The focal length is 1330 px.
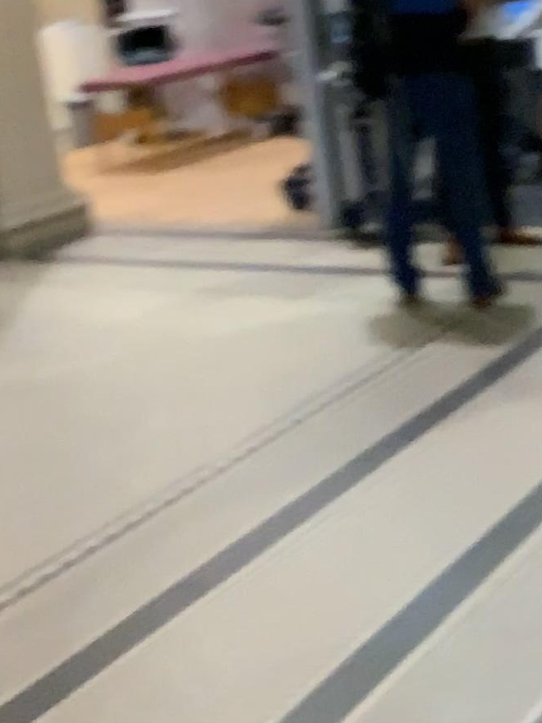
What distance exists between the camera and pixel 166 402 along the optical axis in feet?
15.4

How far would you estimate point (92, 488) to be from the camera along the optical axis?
13.1ft

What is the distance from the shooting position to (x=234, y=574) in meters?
3.34

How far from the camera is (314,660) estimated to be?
9.54ft

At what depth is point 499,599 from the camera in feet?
9.99

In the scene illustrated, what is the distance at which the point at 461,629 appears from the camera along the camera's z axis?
9.65ft
